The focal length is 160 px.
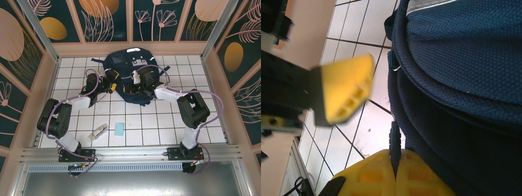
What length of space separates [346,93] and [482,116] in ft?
0.31

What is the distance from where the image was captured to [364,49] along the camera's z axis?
0.34 meters

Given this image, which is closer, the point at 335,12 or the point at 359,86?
the point at 359,86

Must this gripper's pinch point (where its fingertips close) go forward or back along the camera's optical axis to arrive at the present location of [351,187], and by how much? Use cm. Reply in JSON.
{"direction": "back", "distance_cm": 3.5}

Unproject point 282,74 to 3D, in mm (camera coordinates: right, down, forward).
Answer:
(-94, -22, 137)

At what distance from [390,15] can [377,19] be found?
0.139 ft

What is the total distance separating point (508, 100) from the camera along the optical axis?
0.07 m

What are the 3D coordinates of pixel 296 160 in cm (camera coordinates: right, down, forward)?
(-33.5, 21.4, 56.4)

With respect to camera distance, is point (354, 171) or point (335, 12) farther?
point (335, 12)

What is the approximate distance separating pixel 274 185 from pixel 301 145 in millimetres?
271

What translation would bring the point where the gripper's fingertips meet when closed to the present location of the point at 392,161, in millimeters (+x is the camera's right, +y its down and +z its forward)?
(-1, -6, -18)

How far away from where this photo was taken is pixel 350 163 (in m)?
0.32

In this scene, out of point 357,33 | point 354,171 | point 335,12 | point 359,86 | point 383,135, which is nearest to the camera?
point 354,171

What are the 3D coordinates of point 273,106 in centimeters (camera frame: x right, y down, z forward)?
(-9.6, 0.5, 12.9)

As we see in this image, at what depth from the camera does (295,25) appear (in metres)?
0.50

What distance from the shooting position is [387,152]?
0.09m

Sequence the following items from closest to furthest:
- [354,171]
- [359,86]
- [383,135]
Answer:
[354,171] → [359,86] → [383,135]

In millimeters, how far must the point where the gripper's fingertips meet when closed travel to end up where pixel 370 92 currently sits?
63

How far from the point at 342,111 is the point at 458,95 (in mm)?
91

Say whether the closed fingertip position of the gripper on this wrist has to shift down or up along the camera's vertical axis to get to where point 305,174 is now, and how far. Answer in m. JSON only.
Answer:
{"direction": "down", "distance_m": 0.193}

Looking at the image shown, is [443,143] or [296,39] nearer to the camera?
[443,143]

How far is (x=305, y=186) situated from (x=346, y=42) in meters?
0.41

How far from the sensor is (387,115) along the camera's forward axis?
0.853ft

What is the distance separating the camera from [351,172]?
0.07 m

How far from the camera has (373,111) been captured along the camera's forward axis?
0.29m

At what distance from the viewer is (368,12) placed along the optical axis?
0.35 m

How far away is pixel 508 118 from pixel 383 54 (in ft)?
0.81
